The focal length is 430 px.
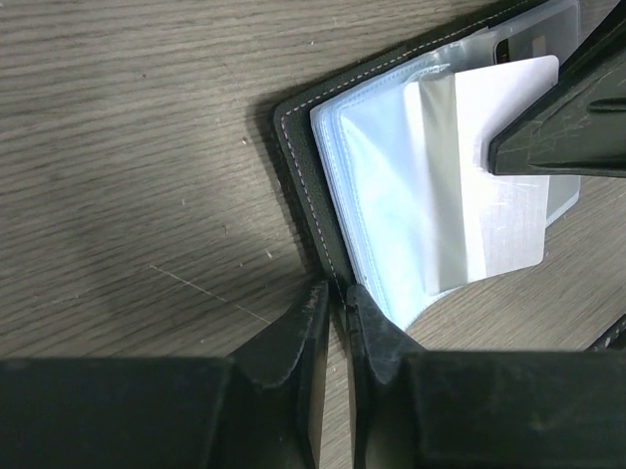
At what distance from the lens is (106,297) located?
0.114m

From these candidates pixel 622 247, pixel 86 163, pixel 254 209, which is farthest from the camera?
pixel 622 247

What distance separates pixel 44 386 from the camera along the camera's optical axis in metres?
0.034

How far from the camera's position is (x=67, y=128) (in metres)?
0.100

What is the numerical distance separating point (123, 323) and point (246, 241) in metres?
0.040

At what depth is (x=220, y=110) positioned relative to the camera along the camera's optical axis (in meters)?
0.117

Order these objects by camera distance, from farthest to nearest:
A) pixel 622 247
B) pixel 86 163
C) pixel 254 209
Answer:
pixel 622 247, pixel 254 209, pixel 86 163

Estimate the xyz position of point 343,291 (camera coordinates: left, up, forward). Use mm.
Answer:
(-11, -20, 148)

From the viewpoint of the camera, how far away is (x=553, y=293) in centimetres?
25.2

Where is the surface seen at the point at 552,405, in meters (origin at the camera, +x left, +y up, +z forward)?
(-0.018, -0.013, 0.030)

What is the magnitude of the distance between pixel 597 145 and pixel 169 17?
13.9 cm

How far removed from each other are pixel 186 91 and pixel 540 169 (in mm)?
119

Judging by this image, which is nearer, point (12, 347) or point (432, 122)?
point (12, 347)

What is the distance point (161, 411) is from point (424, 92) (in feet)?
0.442

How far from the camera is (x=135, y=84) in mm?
105

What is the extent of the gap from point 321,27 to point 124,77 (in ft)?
0.188

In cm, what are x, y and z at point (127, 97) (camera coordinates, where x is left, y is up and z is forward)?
(4.4, 3.3, 10.5)

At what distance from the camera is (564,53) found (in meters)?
0.170

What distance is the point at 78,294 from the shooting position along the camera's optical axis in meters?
0.110

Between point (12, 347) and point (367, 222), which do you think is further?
point (367, 222)

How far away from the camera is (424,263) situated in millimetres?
162

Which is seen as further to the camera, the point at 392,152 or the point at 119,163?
the point at 392,152

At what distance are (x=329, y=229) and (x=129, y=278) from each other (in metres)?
0.060
